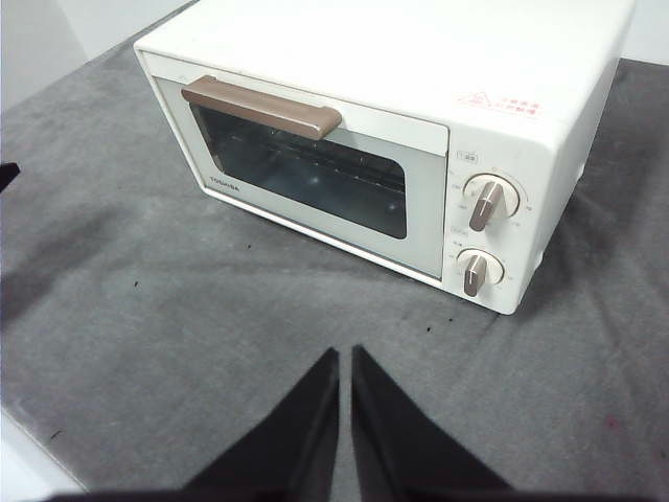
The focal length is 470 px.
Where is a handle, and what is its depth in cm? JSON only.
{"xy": [307, 120], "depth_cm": 33.6}
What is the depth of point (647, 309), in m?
0.410
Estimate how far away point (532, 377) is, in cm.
38.4
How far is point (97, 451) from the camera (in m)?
0.390
